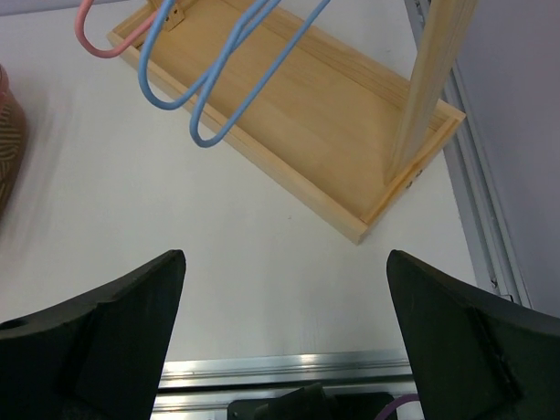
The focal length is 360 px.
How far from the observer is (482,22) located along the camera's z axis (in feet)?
1.763

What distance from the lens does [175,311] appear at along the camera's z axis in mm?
142

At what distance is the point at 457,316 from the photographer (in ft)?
0.291

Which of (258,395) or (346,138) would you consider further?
(346,138)

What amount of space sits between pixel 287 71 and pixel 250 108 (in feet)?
0.317

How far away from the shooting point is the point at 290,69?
0.624 meters

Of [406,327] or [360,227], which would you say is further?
[360,227]

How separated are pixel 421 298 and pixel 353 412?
1.213 feet

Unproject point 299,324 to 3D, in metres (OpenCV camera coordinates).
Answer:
(0.025, 0.150, 0.467)

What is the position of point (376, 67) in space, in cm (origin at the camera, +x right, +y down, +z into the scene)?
(15.0, -22.2, 55.1)

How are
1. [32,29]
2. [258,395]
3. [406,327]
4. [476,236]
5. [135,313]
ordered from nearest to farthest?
1. [135,313]
2. [406,327]
3. [258,395]
4. [476,236]
5. [32,29]

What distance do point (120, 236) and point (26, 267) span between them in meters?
0.148

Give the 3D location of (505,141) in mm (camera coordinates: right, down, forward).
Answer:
(323, -99, 501)

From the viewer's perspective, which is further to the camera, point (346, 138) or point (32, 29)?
point (32, 29)

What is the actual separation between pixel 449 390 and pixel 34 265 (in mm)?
611

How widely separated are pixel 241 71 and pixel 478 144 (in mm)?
415

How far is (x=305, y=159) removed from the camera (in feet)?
1.818

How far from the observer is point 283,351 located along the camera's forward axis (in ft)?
1.498

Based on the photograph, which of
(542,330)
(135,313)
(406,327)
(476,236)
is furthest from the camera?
(476,236)

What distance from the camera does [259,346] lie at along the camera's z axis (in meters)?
0.462

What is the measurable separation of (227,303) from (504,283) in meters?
0.381

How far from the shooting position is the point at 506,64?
0.484m

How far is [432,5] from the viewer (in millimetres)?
229
